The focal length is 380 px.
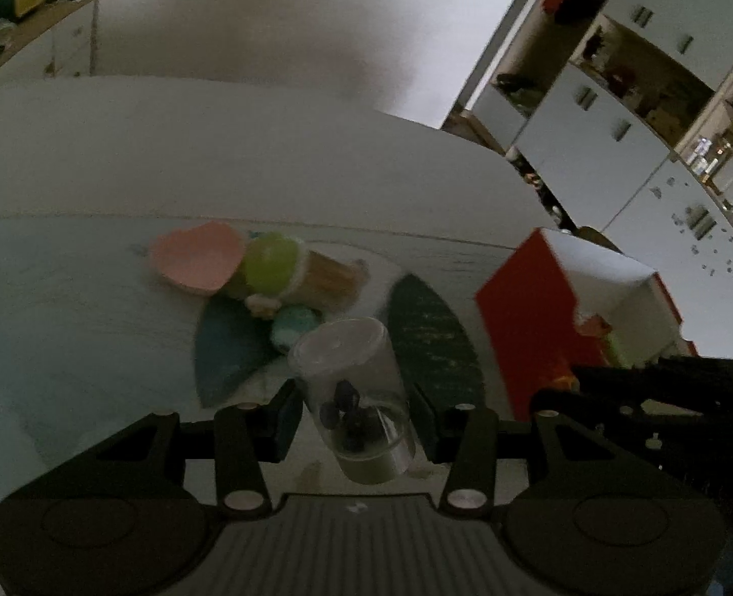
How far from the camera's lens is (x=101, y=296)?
23.6cm

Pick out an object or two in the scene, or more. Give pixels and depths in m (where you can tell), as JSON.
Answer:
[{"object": "lime-green round lid", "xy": [271, 264], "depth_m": 0.241}, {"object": "pale tabletop", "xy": [56, 315], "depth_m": 0.211}, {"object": "clear plastic cylinder jar", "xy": [353, 391]}, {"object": "red box", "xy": [553, 315], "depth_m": 0.294}, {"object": "pink heart-shaped dish", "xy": [195, 259], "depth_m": 0.266}, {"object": "tan cork-like cylinder", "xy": [330, 279], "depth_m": 0.269}]

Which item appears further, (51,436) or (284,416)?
(51,436)

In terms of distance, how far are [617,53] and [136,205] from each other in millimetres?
2893

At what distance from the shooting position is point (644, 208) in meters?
1.59

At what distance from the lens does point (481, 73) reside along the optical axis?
8.546ft

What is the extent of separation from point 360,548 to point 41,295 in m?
0.30

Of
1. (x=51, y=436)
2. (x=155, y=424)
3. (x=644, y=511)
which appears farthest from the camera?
(x=51, y=436)

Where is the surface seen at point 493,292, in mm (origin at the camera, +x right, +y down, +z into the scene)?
(128, -6, 367)

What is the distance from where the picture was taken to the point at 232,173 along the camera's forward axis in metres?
0.36

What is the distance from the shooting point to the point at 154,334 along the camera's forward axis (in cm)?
24.1

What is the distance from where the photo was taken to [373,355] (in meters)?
0.13

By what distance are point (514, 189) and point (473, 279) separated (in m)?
0.29

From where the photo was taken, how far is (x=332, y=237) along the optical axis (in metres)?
0.36

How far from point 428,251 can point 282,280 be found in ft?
0.69

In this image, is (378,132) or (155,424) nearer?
(155,424)

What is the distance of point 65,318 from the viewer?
0.702 feet

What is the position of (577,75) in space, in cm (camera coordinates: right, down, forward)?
(137.5, -143.5, 186.6)
